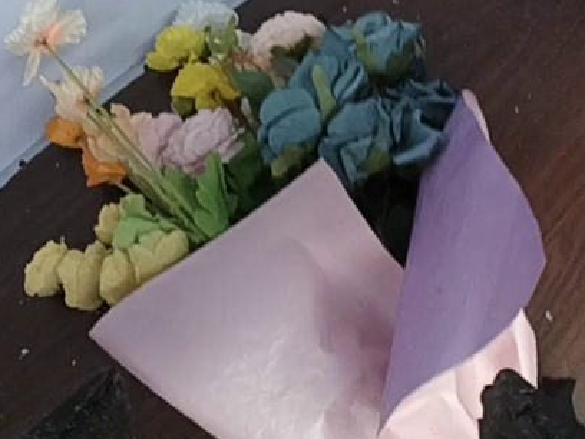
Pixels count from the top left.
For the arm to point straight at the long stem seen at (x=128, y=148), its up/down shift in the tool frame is 5.5 cm down.
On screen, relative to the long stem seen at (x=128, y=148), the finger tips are lower.
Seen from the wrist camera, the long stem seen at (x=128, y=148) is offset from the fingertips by 13.5 cm left.
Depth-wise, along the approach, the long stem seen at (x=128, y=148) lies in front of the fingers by 25.4 cm.
